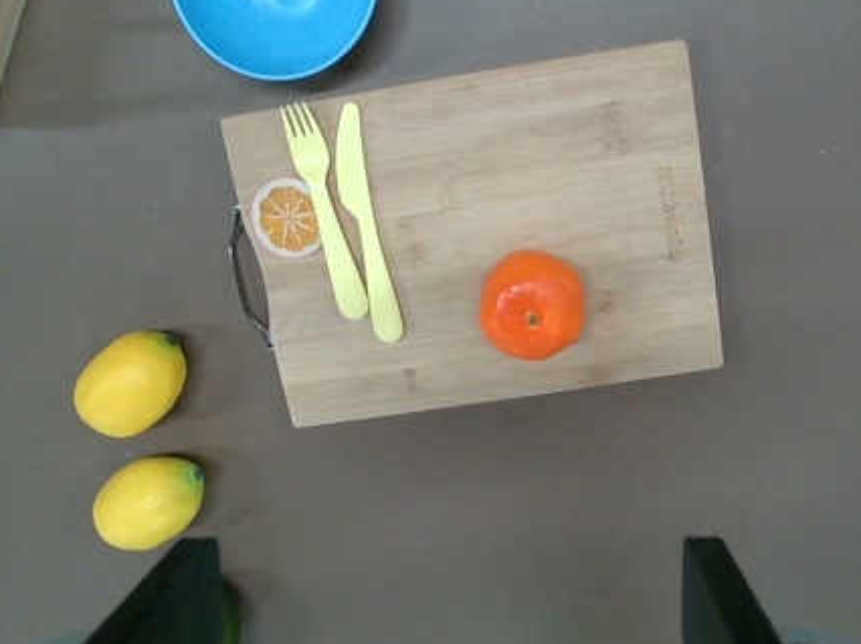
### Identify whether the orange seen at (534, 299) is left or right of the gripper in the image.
Right.

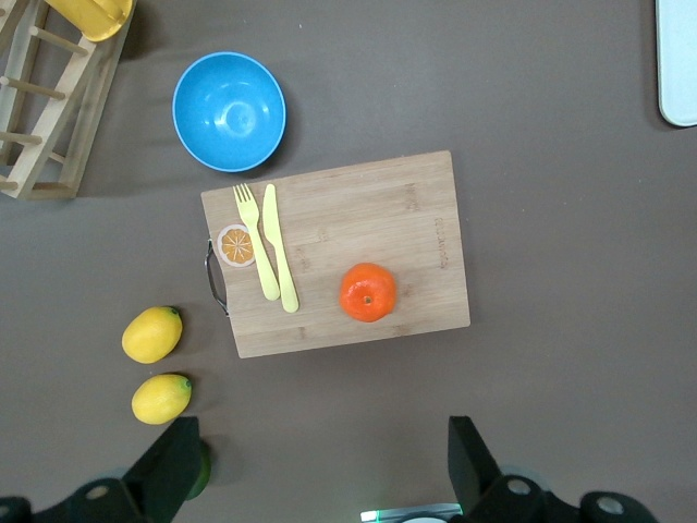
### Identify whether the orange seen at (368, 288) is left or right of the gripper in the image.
Right.

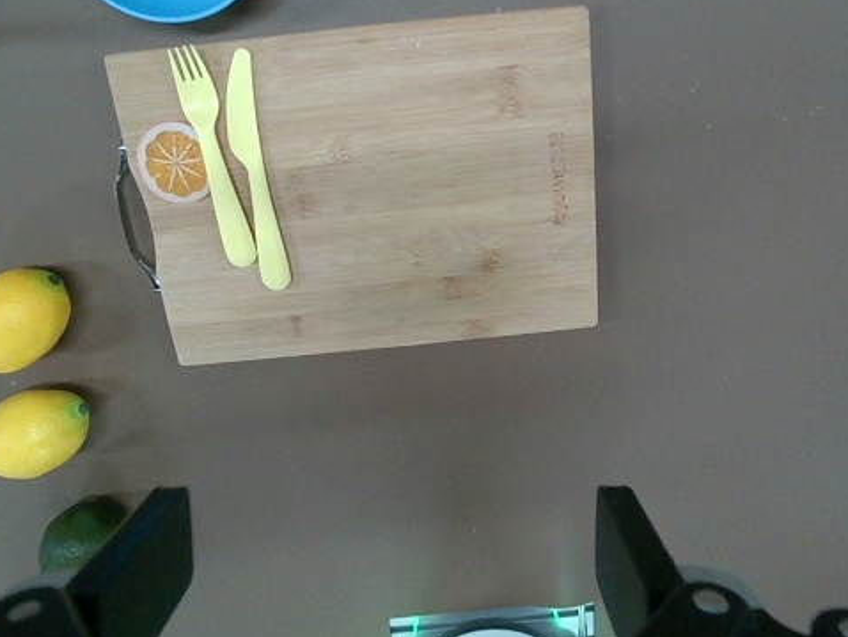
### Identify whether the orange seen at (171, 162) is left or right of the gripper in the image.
Left.

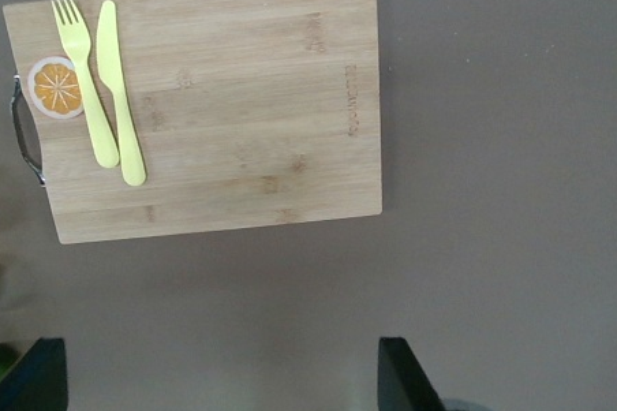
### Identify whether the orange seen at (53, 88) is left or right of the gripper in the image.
Left.

